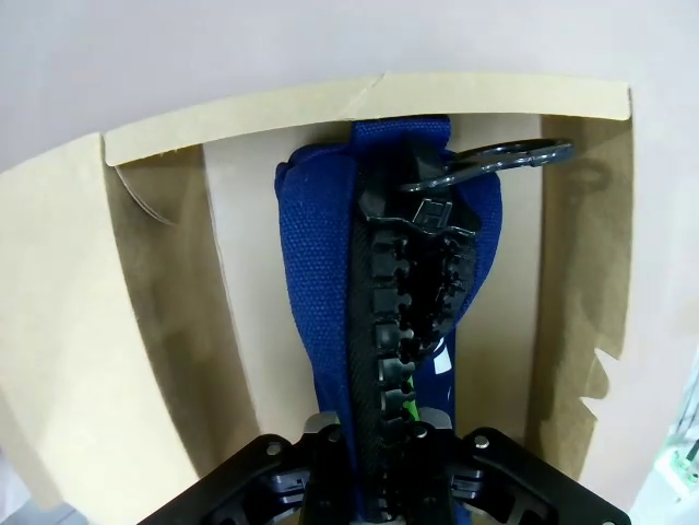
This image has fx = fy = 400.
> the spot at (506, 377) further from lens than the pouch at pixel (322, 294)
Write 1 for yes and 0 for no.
1
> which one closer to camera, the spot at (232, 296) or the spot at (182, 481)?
spot at (182, 481)
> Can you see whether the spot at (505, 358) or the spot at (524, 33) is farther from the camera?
spot at (505, 358)
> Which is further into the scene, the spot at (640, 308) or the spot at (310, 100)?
spot at (640, 308)
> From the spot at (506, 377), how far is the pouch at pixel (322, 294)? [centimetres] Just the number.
18
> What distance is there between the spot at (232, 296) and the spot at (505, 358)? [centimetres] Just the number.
17
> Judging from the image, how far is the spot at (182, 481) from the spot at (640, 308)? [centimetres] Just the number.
29
